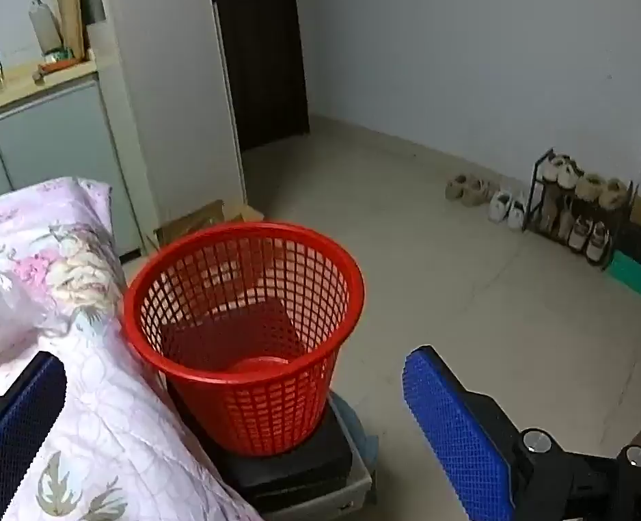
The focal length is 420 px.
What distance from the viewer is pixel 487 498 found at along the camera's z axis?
7.2 centimetres

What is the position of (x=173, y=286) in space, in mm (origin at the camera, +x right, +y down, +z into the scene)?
(-149, 27, 409)

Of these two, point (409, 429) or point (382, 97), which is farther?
point (382, 97)

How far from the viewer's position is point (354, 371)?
1107 millimetres

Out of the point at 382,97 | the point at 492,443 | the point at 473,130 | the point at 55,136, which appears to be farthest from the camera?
the point at 382,97

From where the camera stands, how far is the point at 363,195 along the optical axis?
73.79 inches

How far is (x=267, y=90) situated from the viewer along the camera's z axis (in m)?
2.303

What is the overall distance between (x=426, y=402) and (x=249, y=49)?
7.762 ft

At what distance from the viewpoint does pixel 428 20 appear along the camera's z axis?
1.699 m

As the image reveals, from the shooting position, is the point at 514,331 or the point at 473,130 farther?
the point at 473,130

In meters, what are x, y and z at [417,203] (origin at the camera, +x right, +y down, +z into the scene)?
(0.430, -0.243, 1.810)

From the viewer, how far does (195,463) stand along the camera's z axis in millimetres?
228

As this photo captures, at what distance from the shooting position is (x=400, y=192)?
1895 millimetres

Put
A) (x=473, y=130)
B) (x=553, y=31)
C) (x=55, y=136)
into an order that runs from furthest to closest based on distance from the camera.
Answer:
(x=473, y=130)
(x=553, y=31)
(x=55, y=136)

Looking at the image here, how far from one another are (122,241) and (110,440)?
4.566ft

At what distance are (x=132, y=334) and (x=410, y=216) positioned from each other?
1.531 metres

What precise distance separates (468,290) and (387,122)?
122.0 centimetres

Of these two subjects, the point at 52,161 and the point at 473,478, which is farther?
the point at 52,161

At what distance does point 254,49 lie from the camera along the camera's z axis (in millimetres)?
2125

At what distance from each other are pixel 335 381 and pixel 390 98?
1.597 meters

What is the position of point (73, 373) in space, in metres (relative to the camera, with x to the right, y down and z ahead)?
(-0.168, 0.082, 0.249)

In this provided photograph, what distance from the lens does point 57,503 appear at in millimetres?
174

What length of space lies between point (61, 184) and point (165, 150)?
25.67 inches
